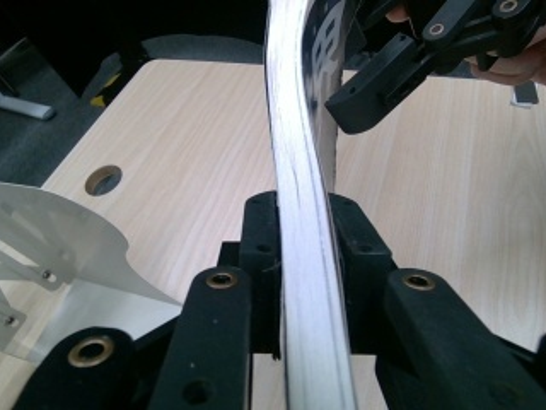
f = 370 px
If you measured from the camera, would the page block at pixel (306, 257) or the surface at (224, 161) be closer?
the page block at pixel (306, 257)

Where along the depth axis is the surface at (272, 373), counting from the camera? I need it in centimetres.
29.5 cm

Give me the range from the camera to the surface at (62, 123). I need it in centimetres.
160.5 cm

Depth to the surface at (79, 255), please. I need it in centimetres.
30.5 cm

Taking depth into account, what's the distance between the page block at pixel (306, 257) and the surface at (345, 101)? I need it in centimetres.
9.2 cm

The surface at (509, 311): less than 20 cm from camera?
no

